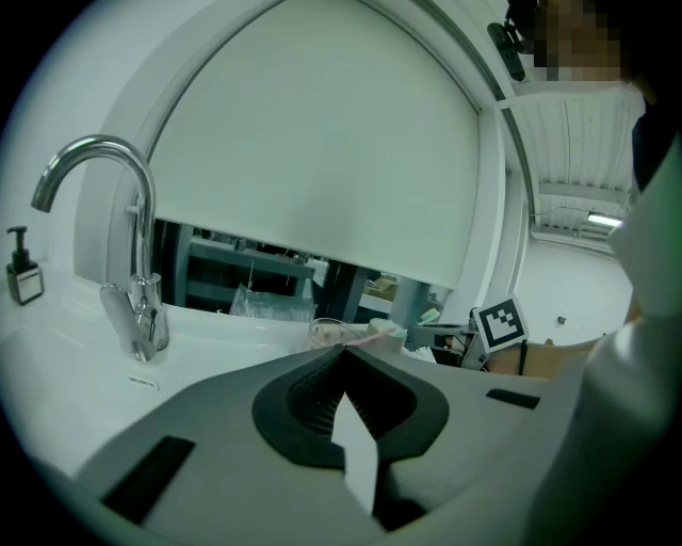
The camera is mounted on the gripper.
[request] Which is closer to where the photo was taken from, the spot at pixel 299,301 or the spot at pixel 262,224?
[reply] It looks like the spot at pixel 262,224 is nearer.
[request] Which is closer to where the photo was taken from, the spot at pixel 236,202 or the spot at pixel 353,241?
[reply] It looks like the spot at pixel 236,202 is nearer.
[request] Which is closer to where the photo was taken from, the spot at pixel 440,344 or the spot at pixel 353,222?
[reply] It looks like the spot at pixel 440,344 is nearer.
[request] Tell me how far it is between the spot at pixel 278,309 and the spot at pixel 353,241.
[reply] 40.4 cm
